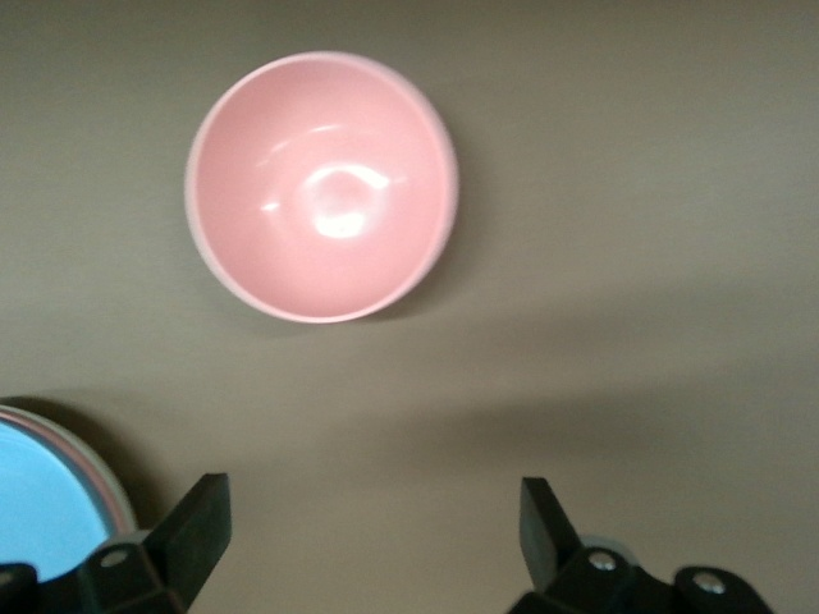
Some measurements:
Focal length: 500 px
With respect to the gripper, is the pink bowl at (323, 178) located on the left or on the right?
For the pink bowl, it's left.
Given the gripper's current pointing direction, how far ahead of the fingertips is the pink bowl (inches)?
Still 5.8 inches.
